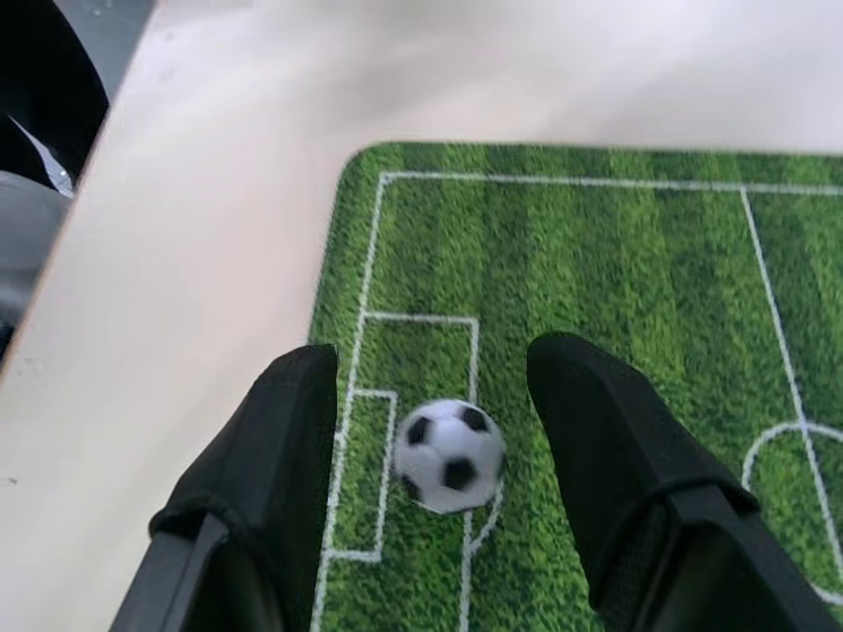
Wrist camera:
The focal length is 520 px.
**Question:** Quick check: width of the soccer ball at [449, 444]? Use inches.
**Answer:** ~0.9 inches

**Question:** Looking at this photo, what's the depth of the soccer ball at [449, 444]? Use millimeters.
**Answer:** ~101 millimeters

